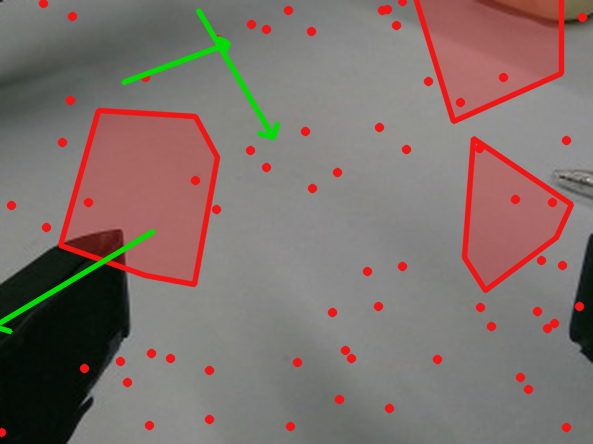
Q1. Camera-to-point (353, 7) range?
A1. 30.2 cm.

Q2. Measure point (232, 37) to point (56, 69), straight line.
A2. approx 14.1 cm

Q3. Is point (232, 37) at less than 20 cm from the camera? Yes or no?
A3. No.

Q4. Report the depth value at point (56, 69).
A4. The depth is 34.4 cm.

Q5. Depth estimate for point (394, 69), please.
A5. 25.1 cm.

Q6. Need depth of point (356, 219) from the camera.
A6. Looks like 19.4 cm.

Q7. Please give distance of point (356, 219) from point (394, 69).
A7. Approximately 10.5 cm.

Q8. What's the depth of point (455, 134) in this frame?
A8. Approximately 21.0 cm.

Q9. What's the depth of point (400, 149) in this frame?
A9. About 21.3 cm.

